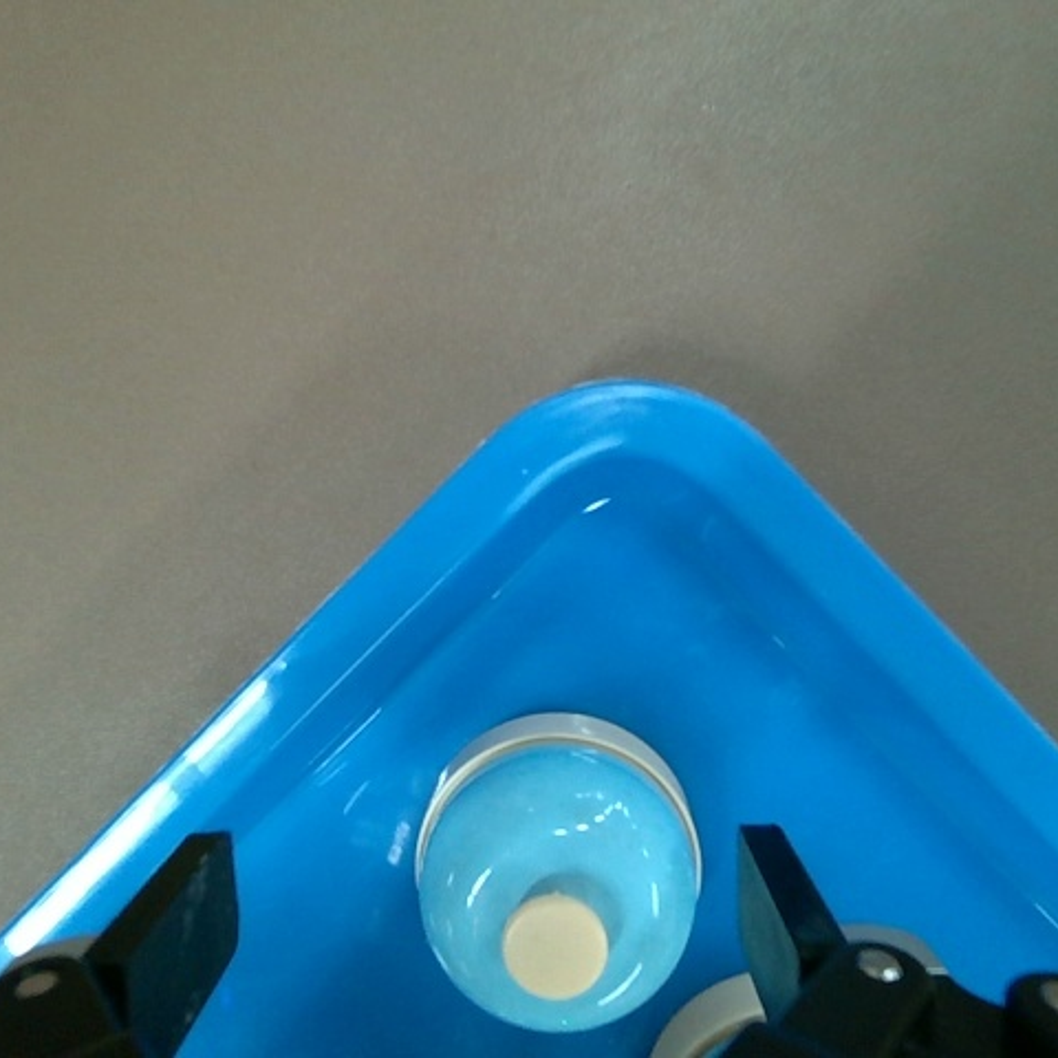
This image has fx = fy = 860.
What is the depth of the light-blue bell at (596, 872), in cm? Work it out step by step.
True size ≈ 5.8 cm
Opposite edges: (417, 872), (699, 872)
Size in pixels = 699 - 417 = 282 px
Depth = focal length · true size / size in pixels = 860 · 5.8 / 282 = 17.7 cm
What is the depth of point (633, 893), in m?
0.166
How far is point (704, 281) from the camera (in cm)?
19.0
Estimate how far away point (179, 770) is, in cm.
16.6
